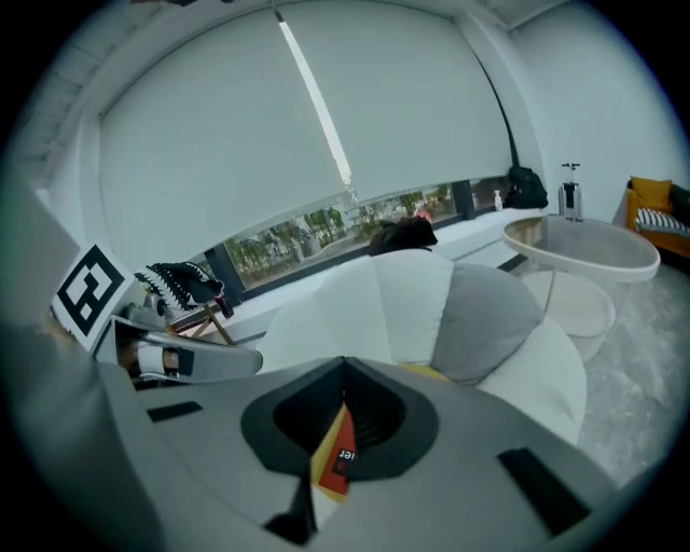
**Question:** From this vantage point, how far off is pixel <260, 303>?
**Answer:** 783 mm

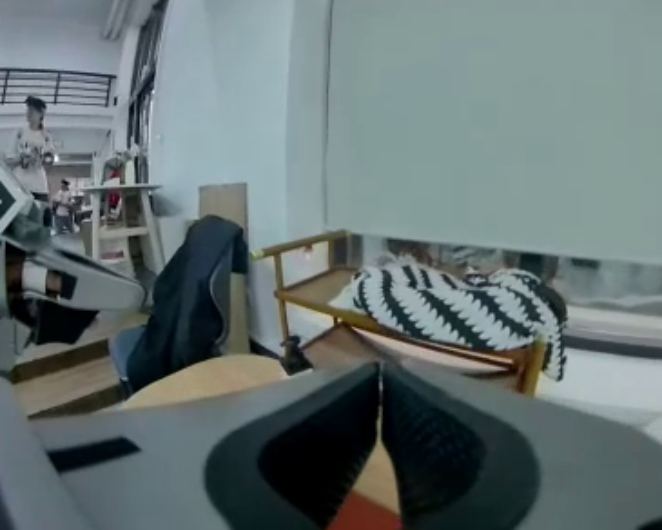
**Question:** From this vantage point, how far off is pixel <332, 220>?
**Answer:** 1260 mm

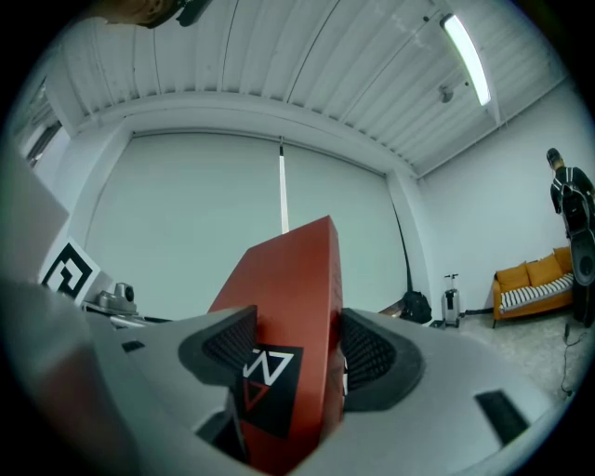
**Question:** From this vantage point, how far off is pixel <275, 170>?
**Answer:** 1204 mm

